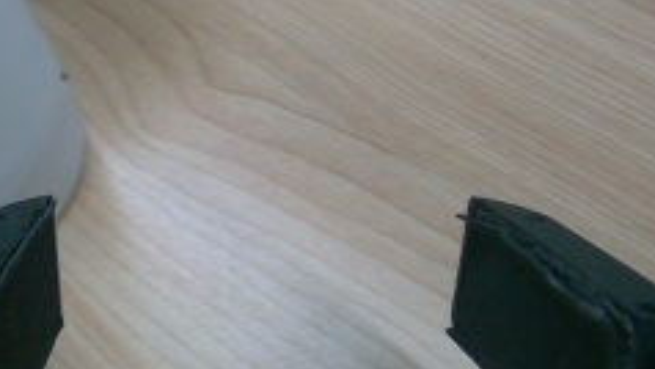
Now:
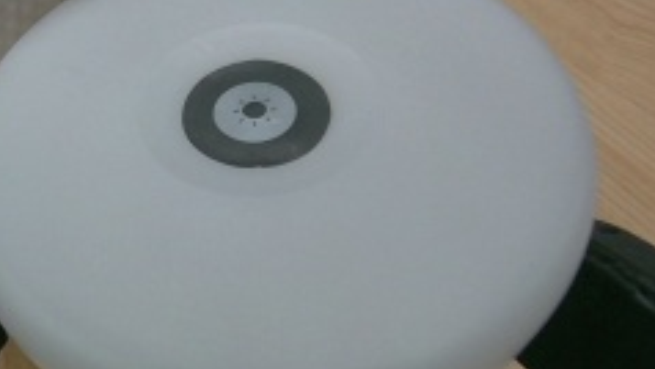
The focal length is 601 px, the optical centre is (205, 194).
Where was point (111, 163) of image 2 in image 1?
out of view
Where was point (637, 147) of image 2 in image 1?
out of view
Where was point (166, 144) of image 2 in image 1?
out of view
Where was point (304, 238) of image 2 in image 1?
out of view
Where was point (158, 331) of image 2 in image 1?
out of view
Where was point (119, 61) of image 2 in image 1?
out of view
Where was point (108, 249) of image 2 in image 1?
out of view
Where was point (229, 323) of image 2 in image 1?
out of view
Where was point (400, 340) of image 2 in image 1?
out of view
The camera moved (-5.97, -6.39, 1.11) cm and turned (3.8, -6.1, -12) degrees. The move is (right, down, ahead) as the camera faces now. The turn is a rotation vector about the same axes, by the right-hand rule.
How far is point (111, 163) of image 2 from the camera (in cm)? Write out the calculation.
Same point in image 1: out of view, so can't triangulate
Depth ≈ 6.6 cm
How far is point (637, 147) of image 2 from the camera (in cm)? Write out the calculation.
Same point in image 1: out of view, so can't triangulate
Depth ≈ 21.0 cm
